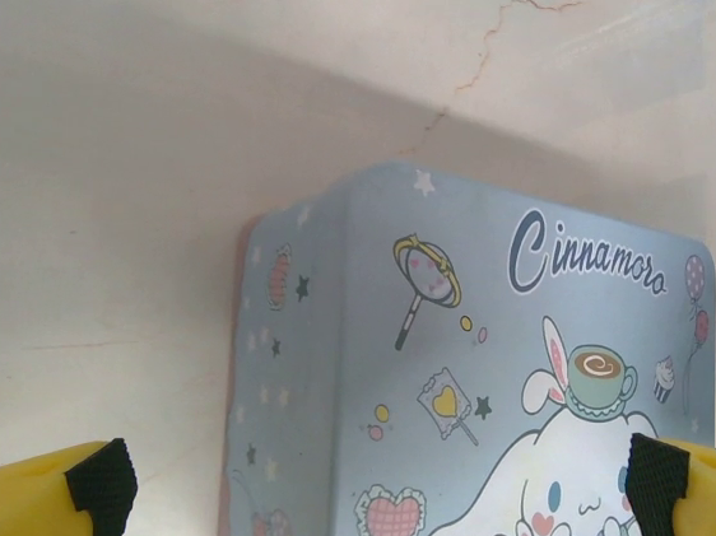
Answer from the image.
How far into the scene is the bare table at (114, 231), counting from the camera?
=> About 0.148 meters.
please estimate depth for the surface at (470, 264)
=> Close to 0.120 meters.
Range to the surface at (548, 82)?
=> Approximately 0.261 meters.
From the camera's viewpoint, is the tin at (472, 357) closer in than the surface at (344, 14)? Yes or no?
=> yes
At what distance from the camera does the surface at (159, 68) appear?
=> Around 0.158 meters.
Is the surface at (712, 115) in front of the surface at (372, 15), as seen from the camera? Yes or no?
=> no
What depth would a depth sensor at the camera report for the surface at (478, 466)?
=> Its depth is about 0.118 meters.
